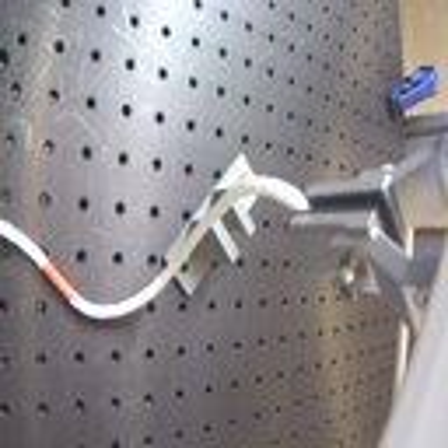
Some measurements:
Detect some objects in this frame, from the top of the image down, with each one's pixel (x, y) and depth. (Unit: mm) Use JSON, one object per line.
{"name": "blue clamp", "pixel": [421, 85], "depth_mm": 418}
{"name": "white plastic clip", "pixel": [218, 246], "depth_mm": 248}

